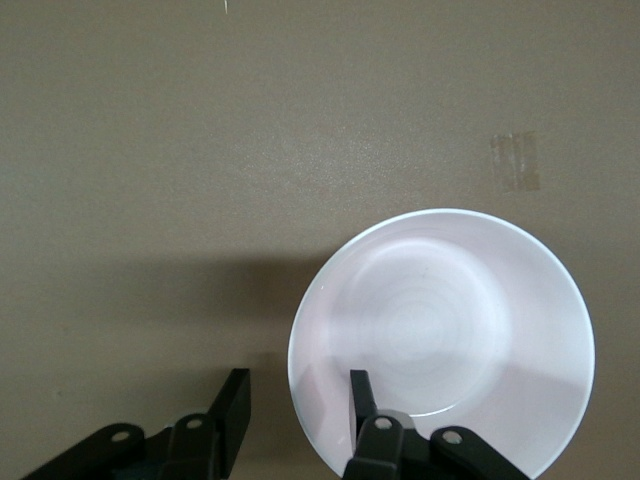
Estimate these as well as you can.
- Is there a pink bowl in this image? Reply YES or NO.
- YES.
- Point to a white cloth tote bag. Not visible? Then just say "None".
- None
